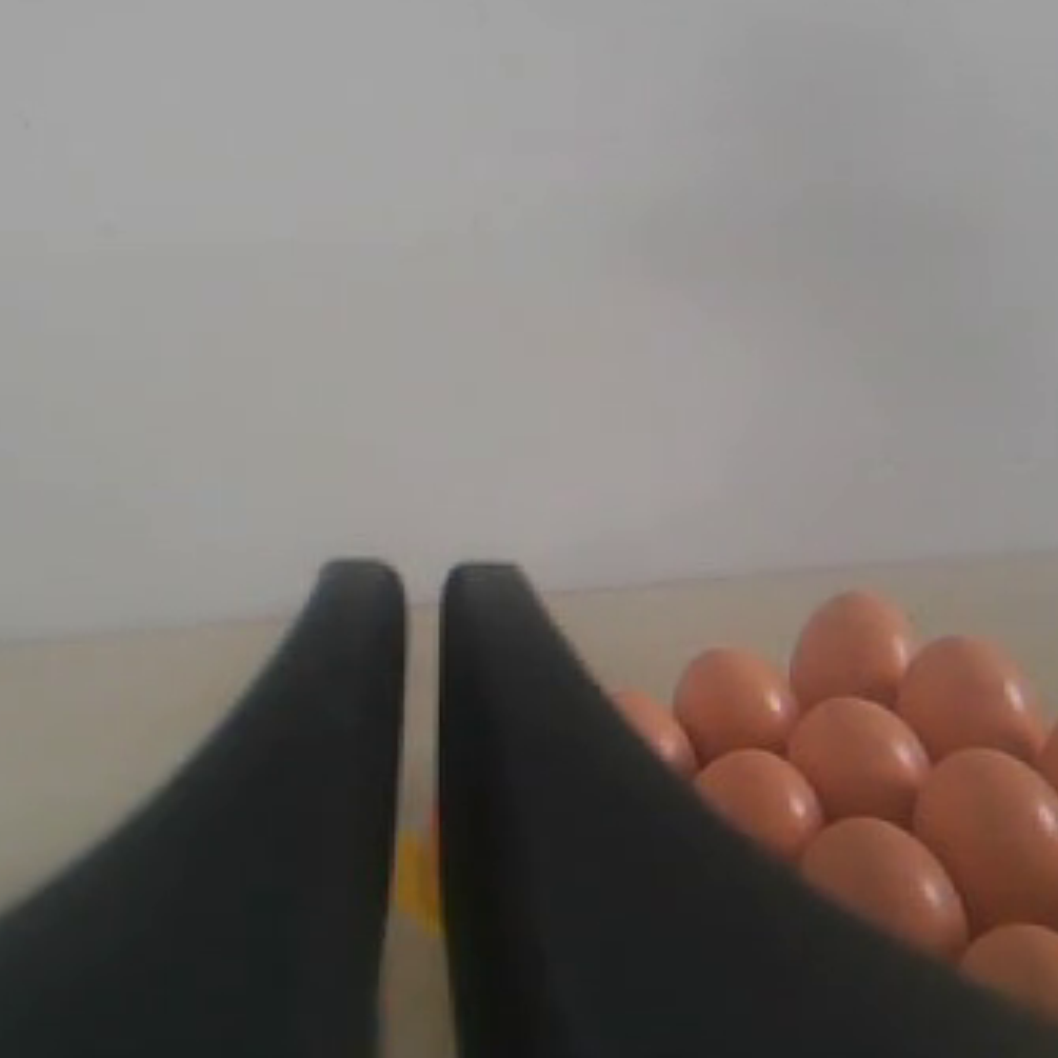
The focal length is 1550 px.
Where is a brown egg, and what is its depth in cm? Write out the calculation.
Pixel: (866, 762)
Edge pixels: (795, 737), (918, 787)
Apparent size = √((918 - 795)² + (787 - 737)²) = 133 px
Real size ≈ 4.0 cm
Depth = focal length × real size / apparent size = 1550 × 4.0 / 133 = 46.6 cm
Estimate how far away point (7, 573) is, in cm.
69.5
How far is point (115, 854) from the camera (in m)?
0.07
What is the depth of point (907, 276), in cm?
68.2
